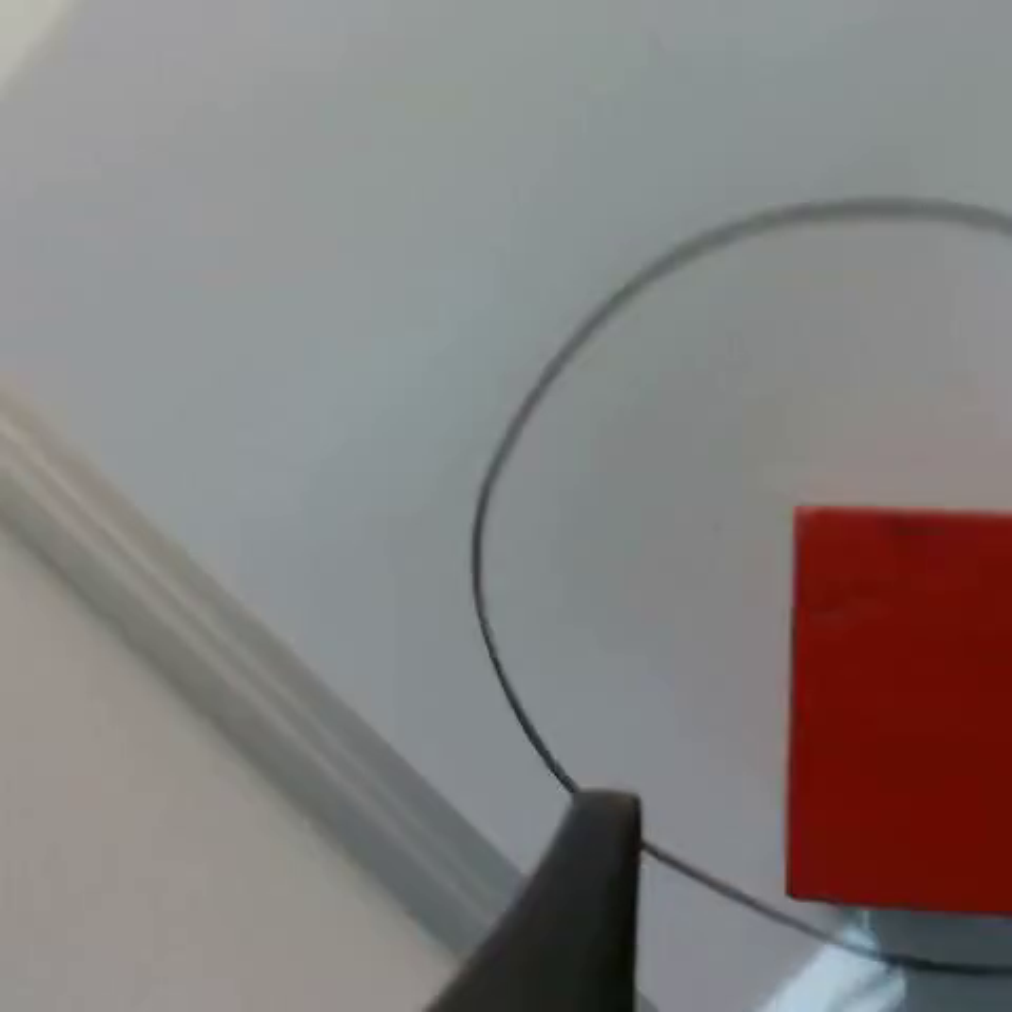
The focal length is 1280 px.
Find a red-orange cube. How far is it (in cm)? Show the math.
Pixel: (996, 669)
Endpoints: (991, 911), (1006, 515)
Size in the image = sqrt((1006 - 991)^2 + (911 - 515)^2) = 396 px
Real size ≈ 4.9 cm
Depth = focal length * real size / size in the image = 1280 * 4.9 / 396 = 15.8 cm
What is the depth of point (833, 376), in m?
0.202
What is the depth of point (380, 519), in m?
0.211
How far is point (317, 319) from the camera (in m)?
0.207
